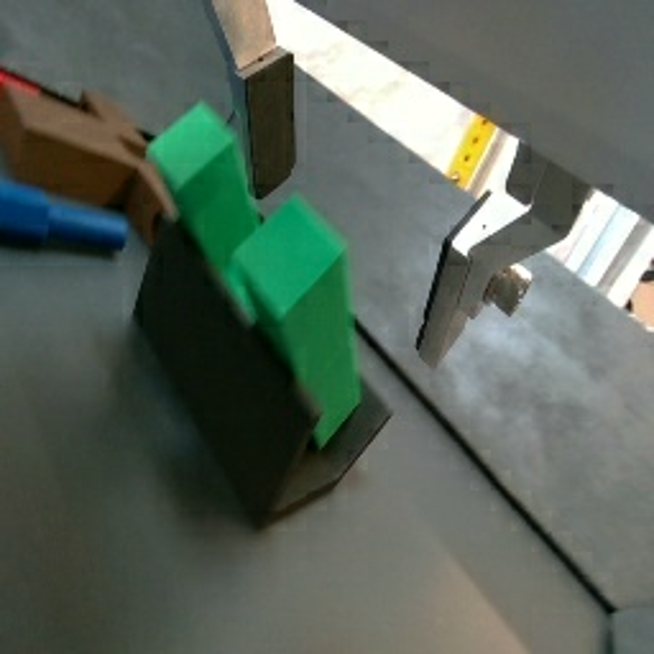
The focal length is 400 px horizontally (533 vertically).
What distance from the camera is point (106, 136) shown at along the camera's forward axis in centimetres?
29.7

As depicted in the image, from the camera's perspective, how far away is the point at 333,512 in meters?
0.200

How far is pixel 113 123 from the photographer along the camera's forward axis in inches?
12.91

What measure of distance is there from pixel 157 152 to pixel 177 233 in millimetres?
31

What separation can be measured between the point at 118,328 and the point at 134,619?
0.120 metres

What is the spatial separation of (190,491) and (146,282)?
0.308 ft

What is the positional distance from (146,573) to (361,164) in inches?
17.58

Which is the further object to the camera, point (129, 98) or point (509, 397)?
point (129, 98)

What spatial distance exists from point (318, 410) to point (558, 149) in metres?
0.107

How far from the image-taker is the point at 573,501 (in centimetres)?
31.6

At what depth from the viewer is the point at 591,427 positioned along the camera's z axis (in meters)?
0.340

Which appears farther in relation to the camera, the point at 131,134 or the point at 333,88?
the point at 333,88

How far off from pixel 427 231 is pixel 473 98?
1.306ft

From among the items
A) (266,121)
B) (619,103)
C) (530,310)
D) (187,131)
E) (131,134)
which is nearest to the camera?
(619,103)

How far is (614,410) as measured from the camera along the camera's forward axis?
34.5 cm

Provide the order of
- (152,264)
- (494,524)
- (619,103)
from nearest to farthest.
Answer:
(619,103) < (152,264) < (494,524)

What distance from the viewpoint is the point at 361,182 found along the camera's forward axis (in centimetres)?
49.0

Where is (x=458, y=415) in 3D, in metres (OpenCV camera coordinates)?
(0.124, 0.057, 0.355)

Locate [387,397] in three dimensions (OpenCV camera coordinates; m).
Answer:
(0.057, 0.042, 0.334)

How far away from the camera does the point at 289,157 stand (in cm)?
16.1

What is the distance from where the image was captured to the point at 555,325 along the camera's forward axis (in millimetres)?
386

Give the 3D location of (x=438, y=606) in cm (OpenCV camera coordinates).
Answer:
(5.8, 10.1, 19.3)

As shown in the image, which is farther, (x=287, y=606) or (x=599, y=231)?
(x=599, y=231)
